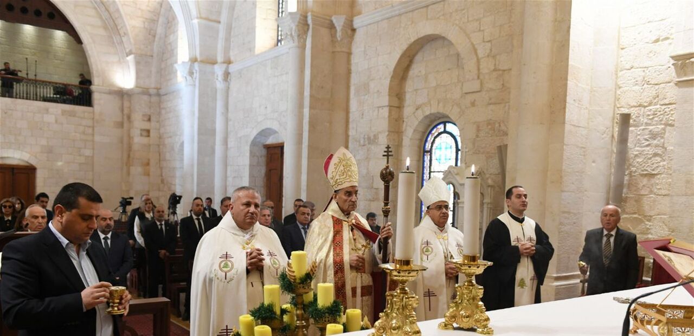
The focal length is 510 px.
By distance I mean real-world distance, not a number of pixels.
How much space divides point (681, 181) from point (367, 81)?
562 cm

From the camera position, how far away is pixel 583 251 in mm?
5402

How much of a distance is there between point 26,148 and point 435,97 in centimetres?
1377

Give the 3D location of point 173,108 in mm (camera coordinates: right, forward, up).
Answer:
(-5838, 17016, 1995)

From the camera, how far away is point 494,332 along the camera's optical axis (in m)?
1.61

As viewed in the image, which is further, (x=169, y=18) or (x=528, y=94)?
(x=169, y=18)

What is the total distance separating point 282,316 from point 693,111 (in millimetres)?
5294

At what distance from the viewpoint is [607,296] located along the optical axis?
7.45ft

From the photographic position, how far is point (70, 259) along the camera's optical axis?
2559 millimetres

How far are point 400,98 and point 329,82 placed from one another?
155 cm

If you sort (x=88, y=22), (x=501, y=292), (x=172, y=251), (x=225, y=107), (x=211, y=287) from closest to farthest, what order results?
(x=211, y=287) < (x=501, y=292) < (x=172, y=251) < (x=225, y=107) < (x=88, y=22)

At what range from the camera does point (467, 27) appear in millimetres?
7918

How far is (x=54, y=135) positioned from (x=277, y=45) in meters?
8.87

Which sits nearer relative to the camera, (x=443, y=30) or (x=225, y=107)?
(x=443, y=30)

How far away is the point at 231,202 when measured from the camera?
3.86 m

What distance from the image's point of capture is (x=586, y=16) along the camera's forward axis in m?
6.28

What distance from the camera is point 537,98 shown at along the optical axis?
6.18 meters

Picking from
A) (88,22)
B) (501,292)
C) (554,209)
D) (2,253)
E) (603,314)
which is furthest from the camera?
(88,22)

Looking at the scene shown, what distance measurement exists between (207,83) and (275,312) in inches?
509

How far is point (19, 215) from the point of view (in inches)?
274

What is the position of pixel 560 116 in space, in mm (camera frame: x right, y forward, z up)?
(2579, 6105, 618)

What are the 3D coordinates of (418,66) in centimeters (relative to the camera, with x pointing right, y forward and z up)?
(127, 899, 180)
